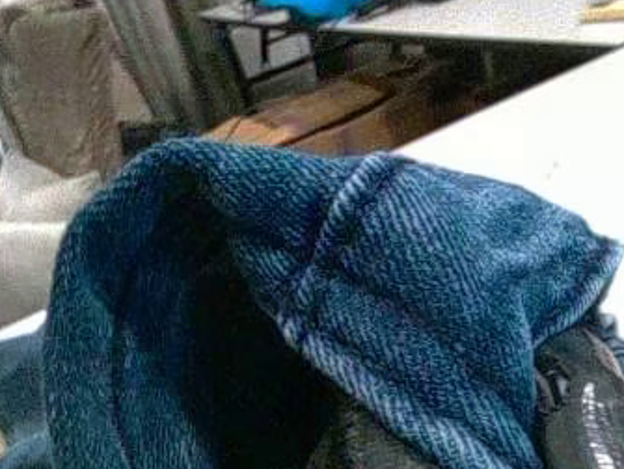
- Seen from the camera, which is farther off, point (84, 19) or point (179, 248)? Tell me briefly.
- Point (84, 19) is further away.
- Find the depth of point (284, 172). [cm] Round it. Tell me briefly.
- Approximately 8 centimeters.
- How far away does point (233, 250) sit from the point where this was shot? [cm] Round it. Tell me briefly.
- Approximately 8 centimeters.
